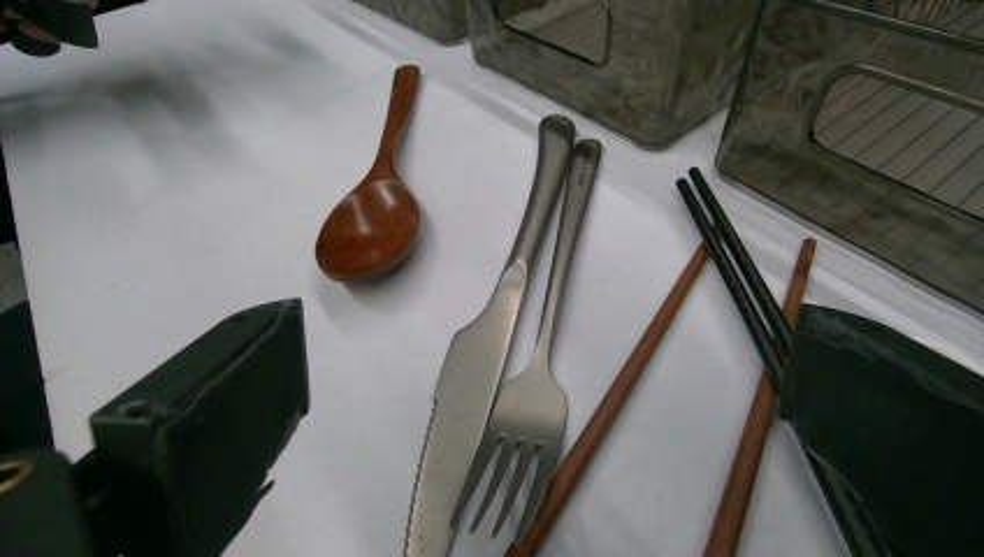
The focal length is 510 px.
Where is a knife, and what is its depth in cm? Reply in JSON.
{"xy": [469, 377], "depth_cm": 16.8}
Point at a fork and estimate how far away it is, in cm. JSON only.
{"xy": [527, 421], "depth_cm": 15.6}
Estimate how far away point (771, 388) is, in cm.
15.4
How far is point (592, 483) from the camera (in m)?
0.14
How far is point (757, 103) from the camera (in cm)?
18.8
